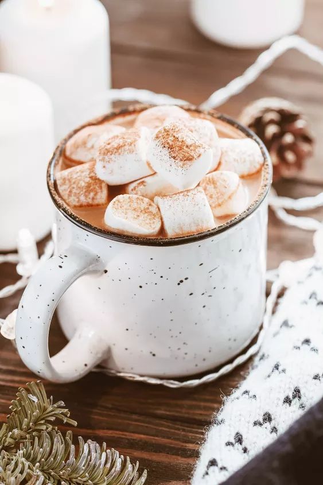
What's the depth of the white speckled mug in this frame? A rough figure will do.
From the lens, the white speckled mug is about 379 mm away.
distance the mug rim near (159,240) and the hot chocolate near (159,173)
A rough figure will do.
Between the mug rim near (159,240) and the hot chocolate near (159,173), the distance is 31 mm.
Who's farther from the camera here, the pine cone or the marshmallow near (179,156)?
Of the two, the pine cone and the marshmallow near (179,156), the farther is the pine cone.
Check if the mug rim is closer to camera than the point at (248,20).
Yes.
distance from camera to the hot chocolate? A rough figure will do.
The distance between the camera and the hot chocolate comes out to 377 mm.
